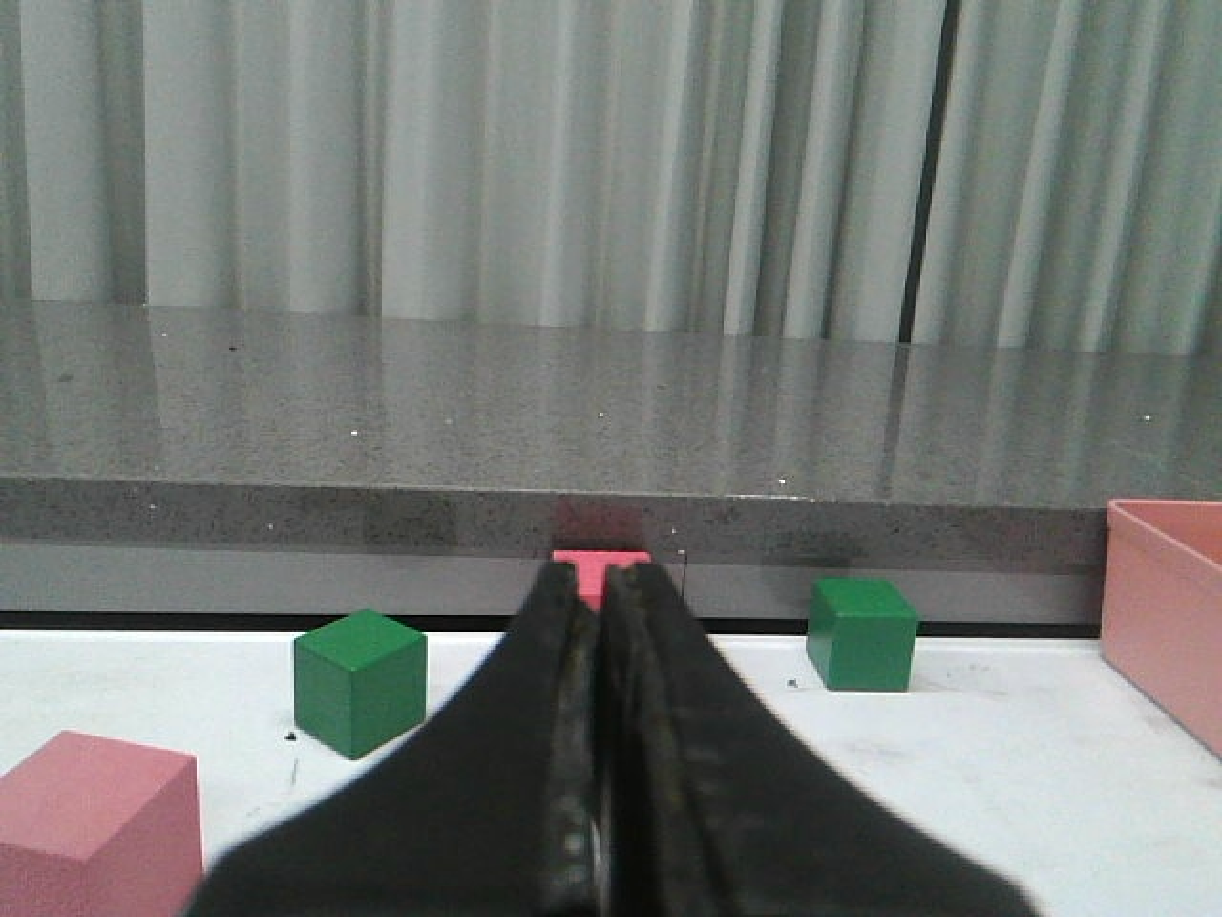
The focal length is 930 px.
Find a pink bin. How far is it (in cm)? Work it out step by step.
Pixel: (1165, 543)
Edges: (1161, 501), (1161, 705)
Size in the image = 705 - 501 = 204 px
True size ≈ 12.9 cm
Depth = focal length × true size / size in the image = 930 × 12.9 / 204 = 58.8 cm
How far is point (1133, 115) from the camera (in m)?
1.182
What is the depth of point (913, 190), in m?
1.190
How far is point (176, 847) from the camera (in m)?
0.353
